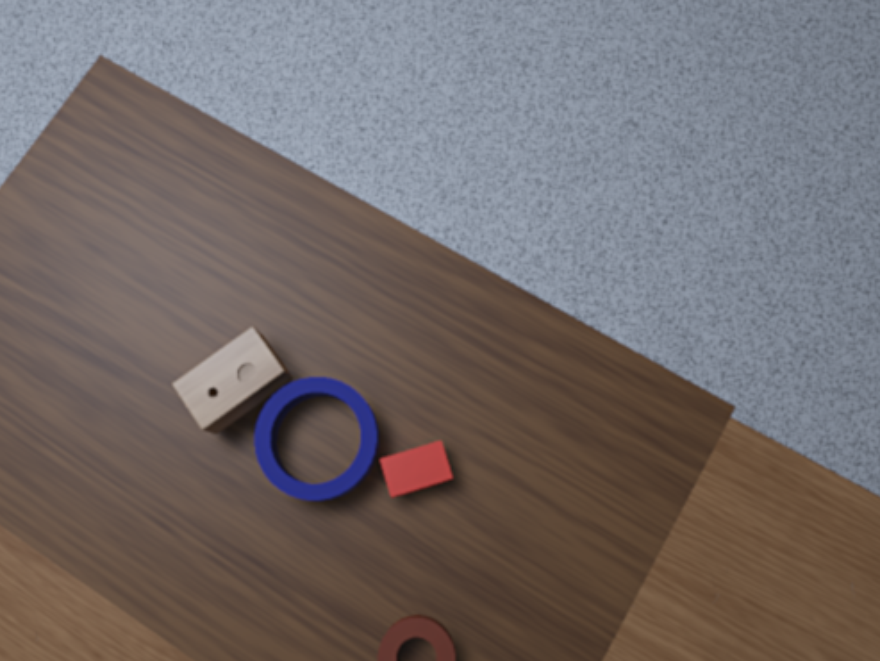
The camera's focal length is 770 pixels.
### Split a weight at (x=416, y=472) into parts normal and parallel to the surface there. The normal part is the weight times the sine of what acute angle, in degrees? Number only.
90

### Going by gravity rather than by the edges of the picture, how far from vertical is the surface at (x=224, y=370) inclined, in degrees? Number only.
90

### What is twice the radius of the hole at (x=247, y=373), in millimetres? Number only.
17

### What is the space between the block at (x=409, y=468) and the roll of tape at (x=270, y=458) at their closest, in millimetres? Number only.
6

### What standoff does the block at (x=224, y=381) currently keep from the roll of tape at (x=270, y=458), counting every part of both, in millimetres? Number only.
8

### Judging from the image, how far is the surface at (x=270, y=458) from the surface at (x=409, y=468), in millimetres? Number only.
115

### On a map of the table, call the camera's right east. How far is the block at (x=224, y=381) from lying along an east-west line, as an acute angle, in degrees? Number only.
37

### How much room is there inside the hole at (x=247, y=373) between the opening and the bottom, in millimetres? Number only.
4

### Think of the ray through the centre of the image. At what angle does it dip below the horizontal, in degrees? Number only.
76

